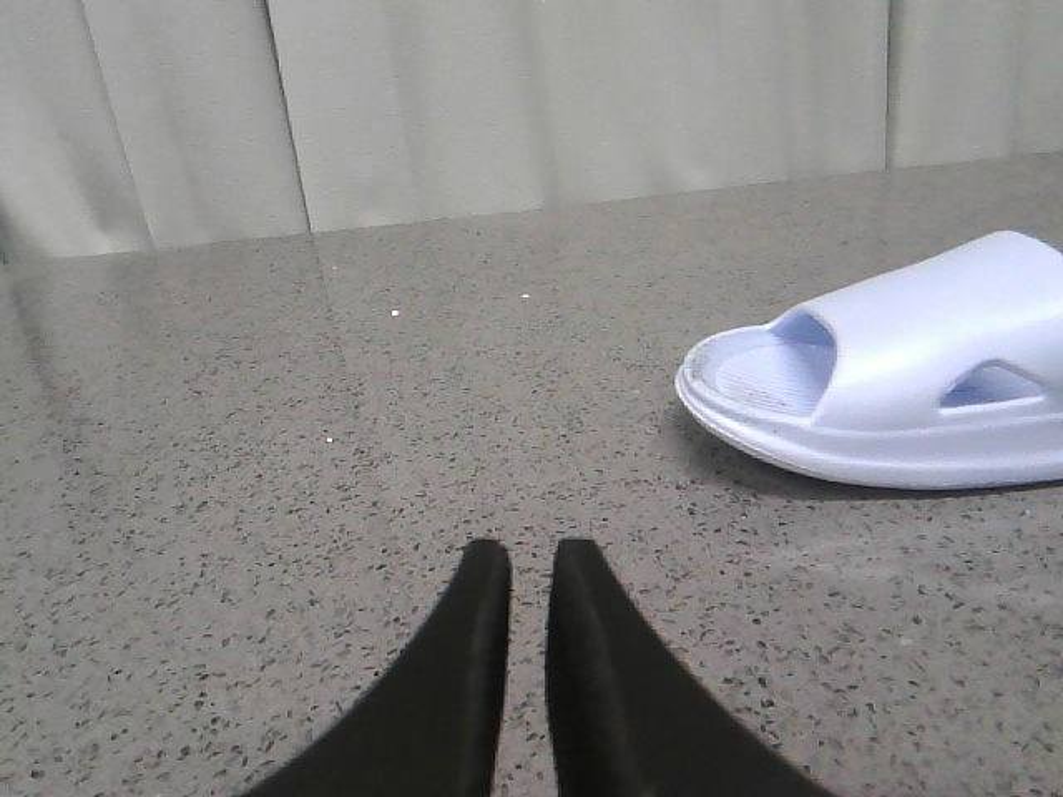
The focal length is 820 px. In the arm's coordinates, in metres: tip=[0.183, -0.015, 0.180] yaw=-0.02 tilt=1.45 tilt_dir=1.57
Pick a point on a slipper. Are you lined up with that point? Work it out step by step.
Slipper: at (896, 391)
Where the gripper would land, going straight down: below the picture
Error right in the picture ~ 0.105 m
Error up in the picture ~ 0.125 m
Picture right, in the arm's axes = (cos(yaw), sin(yaw)) = (cos(-0.02), sin(-0.02)) = (1.000, -0.020)
Picture up, in the arm's axes = (-sin(yaw), cos(yaw)) = (0.020, 1.000)
Move = error right * picture right + error up * picture up = 0.105 * (1.000, -0.020) + 0.125 * (0.020, 1.000) = (0.107, 0.123) m
New position = tip + move = (0.183, -0.015) + (0.107, 0.123) = (0.290, 0.108) m
Length of the move = sqrt(0.107**2 + 0.123**2) = 0.163 m
Lined up (within 0.02 m)? 0.163 >= 0.02, so no
